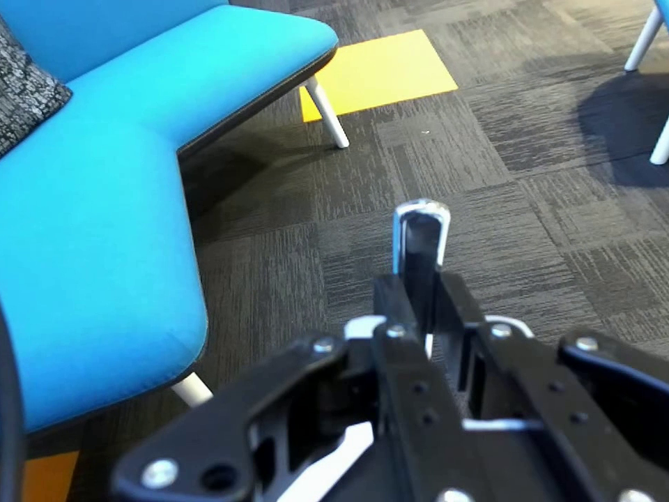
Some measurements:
Prompt: From the camera's point of view, is the spot at pixel (284, 56) more than 3 m away? (yes/no)
Response: No

Prompt: From the camera's point of view, is the spot at pixel (470, 180) more than 3.4 m away? (yes/no)
Response: No

Prompt: From the camera's point of view, is the spot at pixel (109, 382) more than 0.58 m away? (yes/no)
Response: Yes

Prompt: From the camera's point of view, is the spot at pixel (494, 111) more than 3 m away? (yes/no)
Response: No

Prompt: From the camera's point of view, is the spot at pixel (488, 463) more than 0.04 m away? (yes/no)
Response: Yes

Prompt: From the camera's point of view, is the spot at pixel (104, 451) more than 3 m away? (yes/no)
Response: No

